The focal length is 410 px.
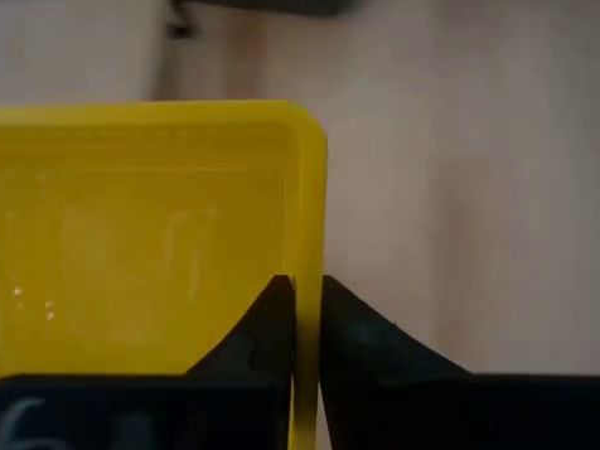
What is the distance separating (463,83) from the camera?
268 mm

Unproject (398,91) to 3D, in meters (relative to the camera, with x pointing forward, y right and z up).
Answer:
(0.274, 0.064, 0.088)

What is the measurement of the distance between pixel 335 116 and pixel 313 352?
21.6cm

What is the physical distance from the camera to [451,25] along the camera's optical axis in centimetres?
27.8

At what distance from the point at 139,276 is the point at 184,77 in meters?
0.186

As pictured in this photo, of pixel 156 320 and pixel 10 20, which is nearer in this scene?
pixel 156 320

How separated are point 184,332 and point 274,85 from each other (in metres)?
0.188

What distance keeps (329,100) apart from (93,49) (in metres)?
0.170

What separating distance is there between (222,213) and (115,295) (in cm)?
6.2

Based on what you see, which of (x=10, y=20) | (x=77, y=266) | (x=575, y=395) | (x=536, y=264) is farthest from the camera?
(x=10, y=20)

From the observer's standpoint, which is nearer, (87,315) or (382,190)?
(87,315)

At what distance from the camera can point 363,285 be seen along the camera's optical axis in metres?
0.251

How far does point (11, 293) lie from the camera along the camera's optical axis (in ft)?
0.588

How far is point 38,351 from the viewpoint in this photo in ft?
0.586

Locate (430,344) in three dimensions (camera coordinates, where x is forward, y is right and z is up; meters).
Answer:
(0.240, 0.075, -0.069)

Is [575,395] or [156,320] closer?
[575,395]

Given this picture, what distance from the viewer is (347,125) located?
274mm

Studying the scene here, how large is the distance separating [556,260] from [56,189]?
263 millimetres

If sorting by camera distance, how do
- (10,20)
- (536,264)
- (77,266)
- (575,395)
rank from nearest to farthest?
1. (575,395)
2. (77,266)
3. (536,264)
4. (10,20)

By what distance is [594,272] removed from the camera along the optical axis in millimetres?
236

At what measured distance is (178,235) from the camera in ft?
0.561

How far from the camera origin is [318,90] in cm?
28.3

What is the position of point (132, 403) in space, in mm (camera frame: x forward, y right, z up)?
(32, -14, -15)
